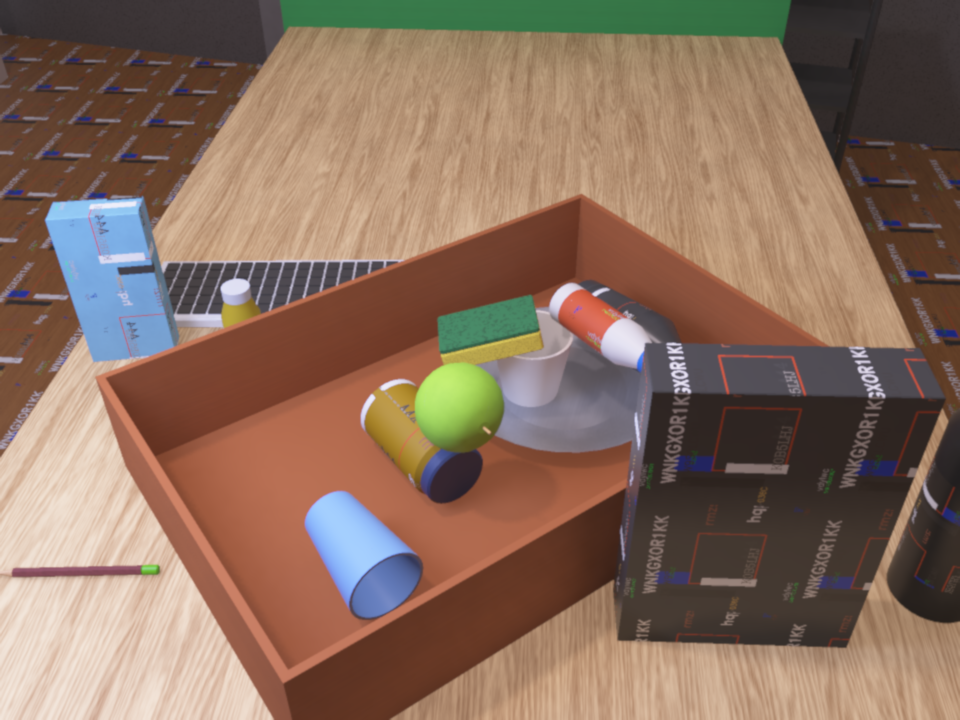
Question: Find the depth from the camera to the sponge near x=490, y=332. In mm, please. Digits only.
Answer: 957

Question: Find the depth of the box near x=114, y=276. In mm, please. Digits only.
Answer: 1041

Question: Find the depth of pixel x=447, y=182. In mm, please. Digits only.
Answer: 1441

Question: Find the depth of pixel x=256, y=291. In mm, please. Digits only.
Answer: 1189

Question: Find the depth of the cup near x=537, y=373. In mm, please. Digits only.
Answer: 990

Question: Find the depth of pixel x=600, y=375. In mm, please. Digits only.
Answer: 1073

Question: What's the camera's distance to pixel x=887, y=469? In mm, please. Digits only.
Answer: 669

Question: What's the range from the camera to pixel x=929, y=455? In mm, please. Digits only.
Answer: 980

